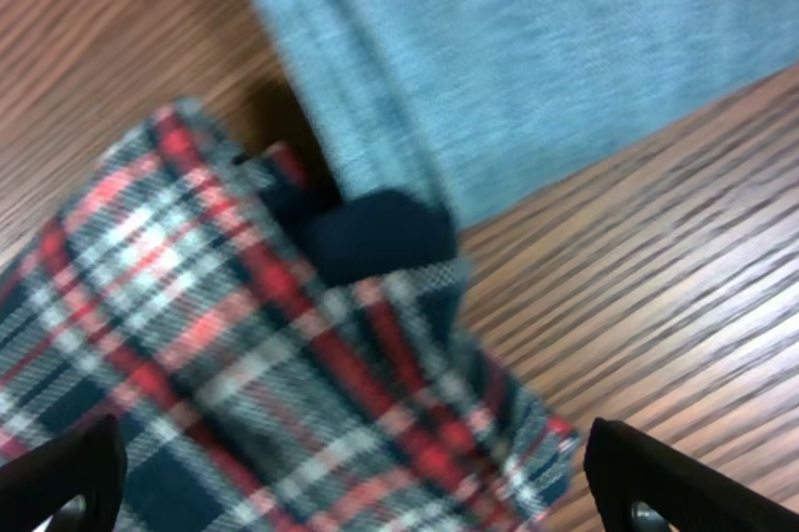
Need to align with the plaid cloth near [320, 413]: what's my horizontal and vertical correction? left by 10 mm / up by 2 mm
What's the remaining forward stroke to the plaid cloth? roughly 6 mm
